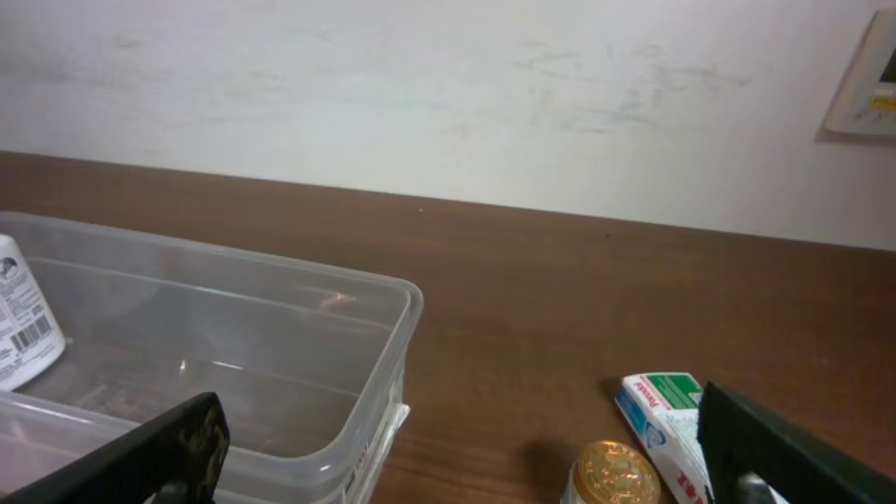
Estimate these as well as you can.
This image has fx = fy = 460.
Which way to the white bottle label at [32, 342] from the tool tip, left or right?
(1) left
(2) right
(1)
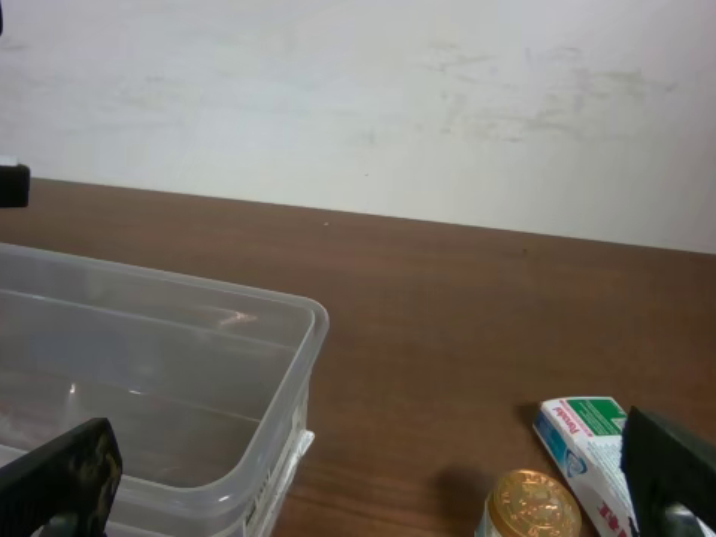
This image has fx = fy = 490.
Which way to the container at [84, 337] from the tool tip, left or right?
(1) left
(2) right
(1)
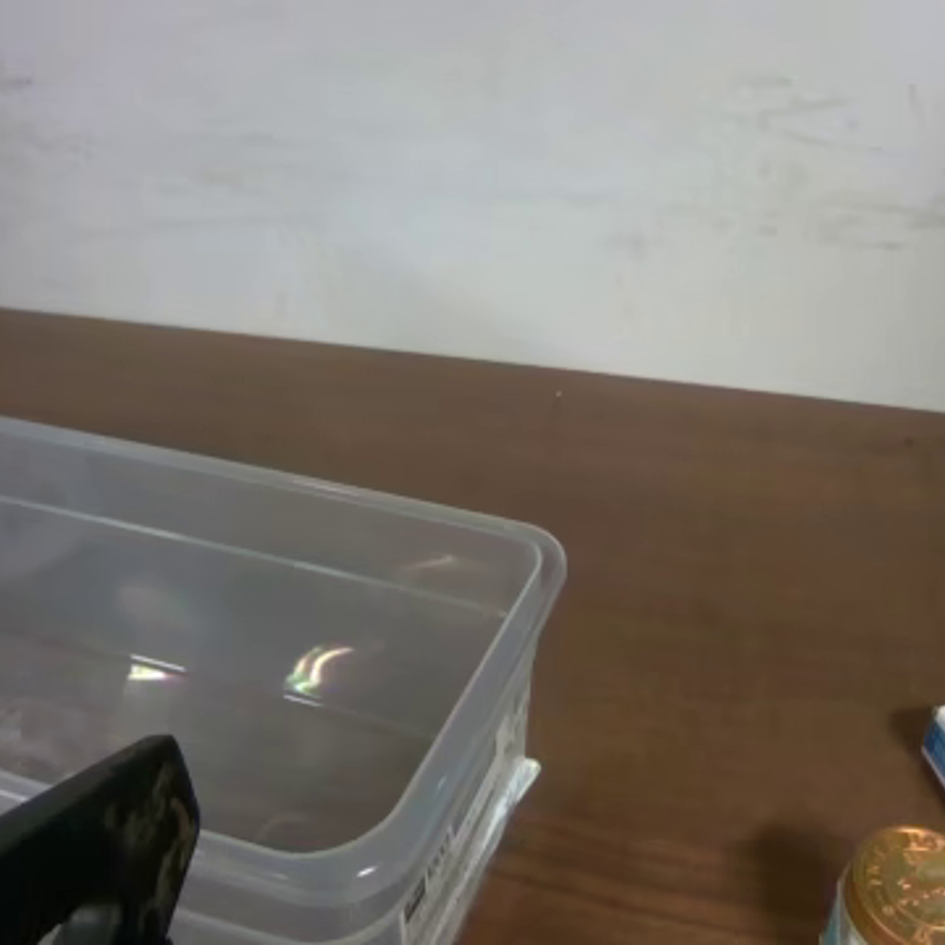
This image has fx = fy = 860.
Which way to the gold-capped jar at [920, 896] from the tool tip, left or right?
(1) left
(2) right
(2)
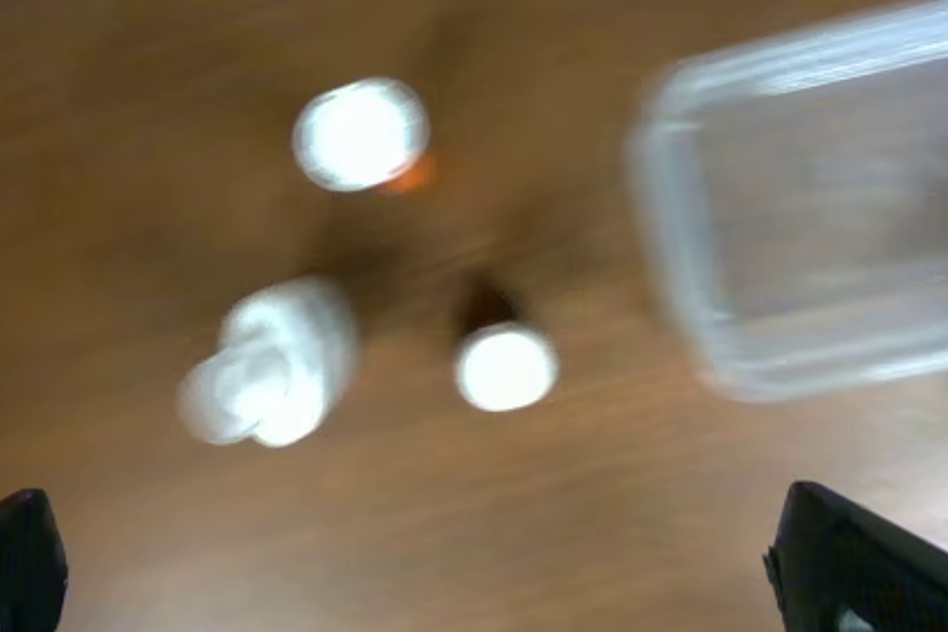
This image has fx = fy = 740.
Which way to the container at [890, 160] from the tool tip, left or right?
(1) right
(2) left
(1)
